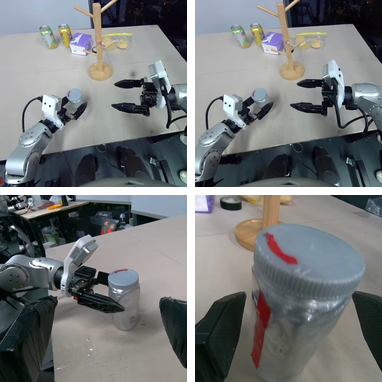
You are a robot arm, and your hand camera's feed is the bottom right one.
Going straight from the grey screw lid near x=310, y=257 to the red keychain near x=261, y=327 covers 4.7 cm.
Measured from the camera, the red keychain near x=261, y=327 is 8.3 cm away.
A string stretched from pixel x=311, y=309 to pixel x=231, y=333 would measure 4.0 cm.
The grey screw lid near x=310, y=257 sits 6.1 cm from the camera.
